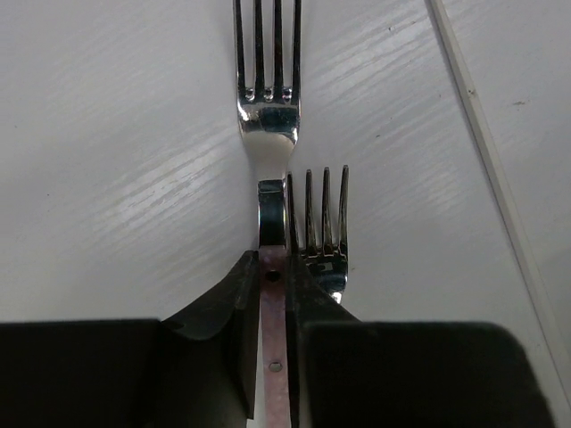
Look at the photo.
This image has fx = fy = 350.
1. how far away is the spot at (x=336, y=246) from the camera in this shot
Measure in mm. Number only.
146
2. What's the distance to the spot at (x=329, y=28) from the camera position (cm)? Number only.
12.3
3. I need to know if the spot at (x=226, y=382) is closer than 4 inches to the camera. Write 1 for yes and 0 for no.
1
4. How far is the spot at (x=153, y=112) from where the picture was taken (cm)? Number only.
12.9
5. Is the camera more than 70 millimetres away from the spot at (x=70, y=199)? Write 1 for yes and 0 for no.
1
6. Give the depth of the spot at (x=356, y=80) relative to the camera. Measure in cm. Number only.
12.8
